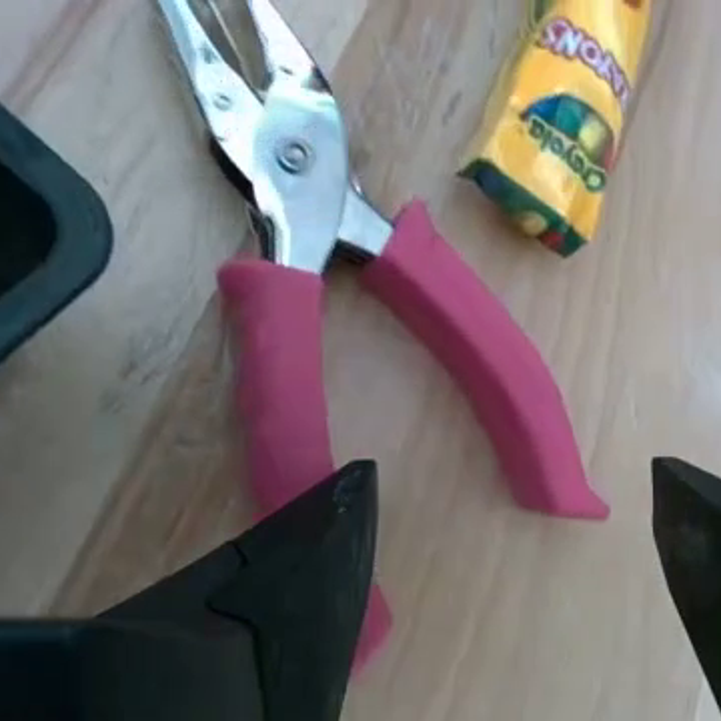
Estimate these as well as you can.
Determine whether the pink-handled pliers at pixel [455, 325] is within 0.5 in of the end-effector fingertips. no
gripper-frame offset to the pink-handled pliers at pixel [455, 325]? 0.4 in left, 0.9 in up and 0.4 in forward
